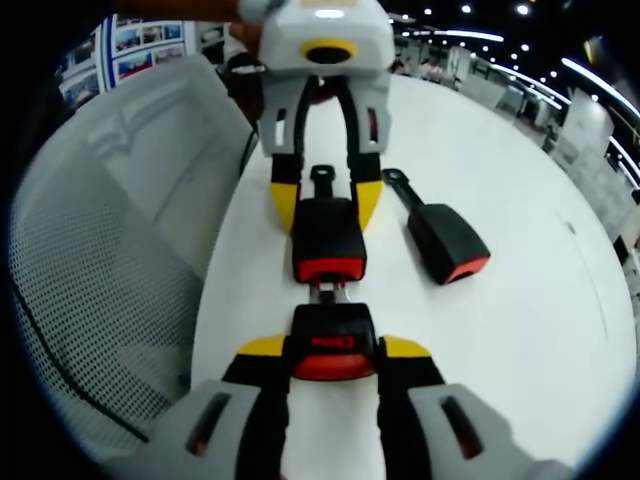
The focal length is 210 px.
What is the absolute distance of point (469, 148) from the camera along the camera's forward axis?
1.078ft

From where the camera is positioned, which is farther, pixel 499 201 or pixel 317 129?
pixel 317 129

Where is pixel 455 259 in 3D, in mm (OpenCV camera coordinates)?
(91, 10, 130)

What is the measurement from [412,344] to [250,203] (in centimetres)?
19.3

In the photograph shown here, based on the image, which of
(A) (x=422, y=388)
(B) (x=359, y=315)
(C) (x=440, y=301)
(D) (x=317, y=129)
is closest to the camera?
(A) (x=422, y=388)

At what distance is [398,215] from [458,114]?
25.62 inches

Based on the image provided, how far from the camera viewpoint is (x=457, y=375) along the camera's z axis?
0.354 feet

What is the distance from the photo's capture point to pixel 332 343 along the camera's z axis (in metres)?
0.104

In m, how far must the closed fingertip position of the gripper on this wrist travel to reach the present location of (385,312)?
0.043

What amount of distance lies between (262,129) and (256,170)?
0.420 ft

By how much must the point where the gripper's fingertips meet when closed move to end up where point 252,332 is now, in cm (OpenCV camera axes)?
(-5.5, -0.2, 0.5)

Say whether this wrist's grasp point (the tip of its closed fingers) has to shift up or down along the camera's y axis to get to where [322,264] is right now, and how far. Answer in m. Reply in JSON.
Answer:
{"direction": "up", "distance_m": 0.050}

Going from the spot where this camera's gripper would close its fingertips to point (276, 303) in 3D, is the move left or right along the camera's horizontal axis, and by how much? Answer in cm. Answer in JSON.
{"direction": "left", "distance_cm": 4.0}

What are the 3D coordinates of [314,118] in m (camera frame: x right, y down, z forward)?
(-0.024, -0.249, 0.363)

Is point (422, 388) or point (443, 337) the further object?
point (443, 337)

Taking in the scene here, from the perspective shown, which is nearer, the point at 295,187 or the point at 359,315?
the point at 359,315

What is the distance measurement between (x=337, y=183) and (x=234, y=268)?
140 mm

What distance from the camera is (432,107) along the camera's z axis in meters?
0.514

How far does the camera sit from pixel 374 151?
0.456ft

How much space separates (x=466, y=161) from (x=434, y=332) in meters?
0.310

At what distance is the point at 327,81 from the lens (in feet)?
0.424

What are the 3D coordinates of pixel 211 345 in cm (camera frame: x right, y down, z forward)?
(-8.2, 7.2, 12.2)

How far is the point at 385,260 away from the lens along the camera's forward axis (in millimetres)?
167

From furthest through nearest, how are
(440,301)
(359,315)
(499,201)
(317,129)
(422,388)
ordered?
(317,129) > (499,201) > (440,301) > (359,315) > (422,388)

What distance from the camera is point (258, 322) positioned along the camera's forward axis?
0.136 m

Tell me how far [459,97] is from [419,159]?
3.904 ft

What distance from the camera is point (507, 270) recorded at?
0.159m
